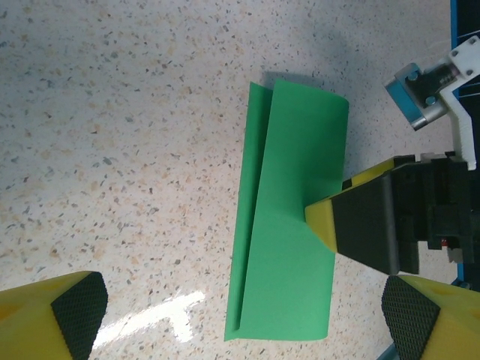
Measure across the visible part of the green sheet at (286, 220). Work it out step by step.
Real size ≈ 19.8 cm
Endpoints: (275, 339), (300, 86)
Size in the image = sqrt((300 - 275)^2 + (339 - 86)^2) = 254 px
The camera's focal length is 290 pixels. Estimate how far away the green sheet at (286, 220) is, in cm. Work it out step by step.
Depth = focal length * real size / size in the image = 290 * 19.8 / 254 = 22.6 cm
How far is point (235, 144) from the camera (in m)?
0.211
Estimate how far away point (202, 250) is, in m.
0.194
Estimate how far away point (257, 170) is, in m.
0.222
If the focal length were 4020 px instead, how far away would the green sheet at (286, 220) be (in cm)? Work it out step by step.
Depth = focal length * real size / size in the image = 4020 * 19.8 / 254 = 313.4 cm
